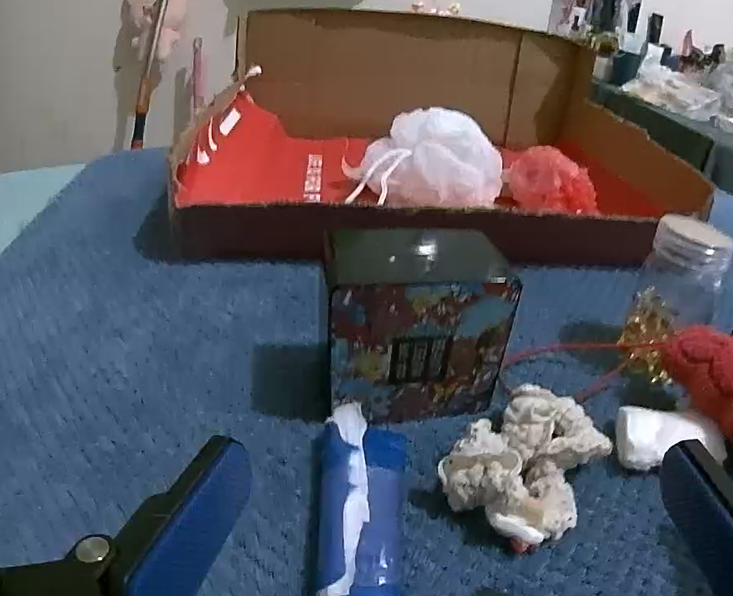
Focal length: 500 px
* **distance from camera to the spot at pixel x=154, y=468:** 167 millimeters.
* **more distant: the spot at pixel x=283, y=532 or the spot at pixel x=203, y=24:** The spot at pixel x=203, y=24.
* **straight-line distance the spot at pixel x=154, y=468 to the spot at pixel x=700, y=36:** 1805 millimeters.
* **closer to camera (the spot at pixel x=297, y=204 vs the spot at pixel x=700, y=36):** The spot at pixel x=297, y=204.
* **camera-to-spot at pixel x=602, y=128 distance:** 427 millimeters.
* **the spot at pixel x=473, y=70 depth (from camera):** 474 millimeters.
* **distance the spot at pixel x=602, y=128 to the spot at pixel x=473, y=70:** 147 millimeters.
* **the spot at pixel x=297, y=204 to the spot at pixel x=203, y=24 straight line:** 1196 millimeters.
